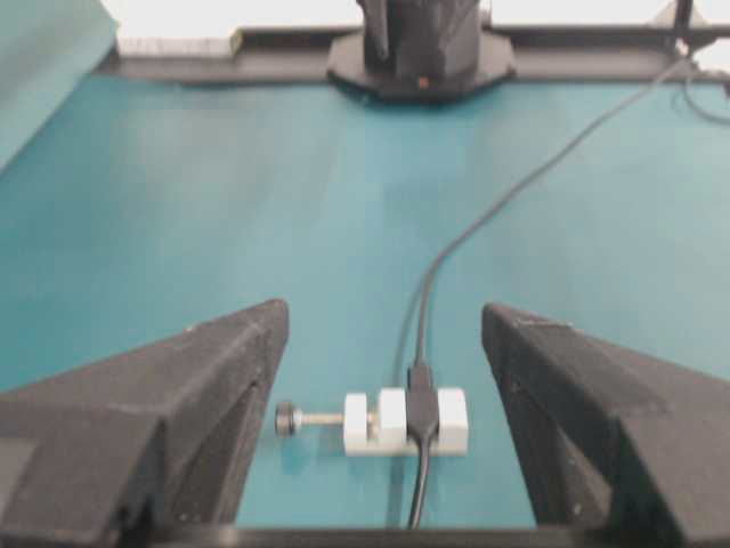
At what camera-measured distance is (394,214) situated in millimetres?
542

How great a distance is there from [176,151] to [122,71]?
23.0cm

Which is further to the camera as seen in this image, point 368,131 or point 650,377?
point 368,131

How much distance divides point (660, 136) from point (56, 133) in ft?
1.823

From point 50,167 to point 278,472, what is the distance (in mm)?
409

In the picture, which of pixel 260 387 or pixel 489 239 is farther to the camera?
pixel 489 239

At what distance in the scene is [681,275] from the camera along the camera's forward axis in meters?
0.465

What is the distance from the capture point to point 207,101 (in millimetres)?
738

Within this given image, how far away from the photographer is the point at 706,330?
421 mm

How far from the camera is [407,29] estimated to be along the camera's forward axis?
0.749 m

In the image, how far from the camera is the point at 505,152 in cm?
61.7

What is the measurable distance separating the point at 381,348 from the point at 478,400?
0.066 meters

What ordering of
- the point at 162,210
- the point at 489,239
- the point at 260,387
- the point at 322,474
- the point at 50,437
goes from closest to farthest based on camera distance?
the point at 50,437, the point at 260,387, the point at 322,474, the point at 489,239, the point at 162,210

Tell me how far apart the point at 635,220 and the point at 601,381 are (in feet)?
1.479

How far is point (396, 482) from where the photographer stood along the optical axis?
34.7cm

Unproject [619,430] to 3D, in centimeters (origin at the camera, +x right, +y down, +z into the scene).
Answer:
(3.4, 2.0, 9.1)

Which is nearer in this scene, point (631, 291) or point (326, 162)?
point (631, 291)

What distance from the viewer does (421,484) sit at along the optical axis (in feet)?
1.073

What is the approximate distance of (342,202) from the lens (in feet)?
1.840

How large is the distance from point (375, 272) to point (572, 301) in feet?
0.414

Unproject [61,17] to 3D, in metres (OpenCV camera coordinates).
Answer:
(-0.320, -0.276, 0.794)

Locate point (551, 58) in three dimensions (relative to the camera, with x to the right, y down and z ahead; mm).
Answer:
(232, -245, 843)

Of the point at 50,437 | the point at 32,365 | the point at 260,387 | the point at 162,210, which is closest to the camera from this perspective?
the point at 50,437
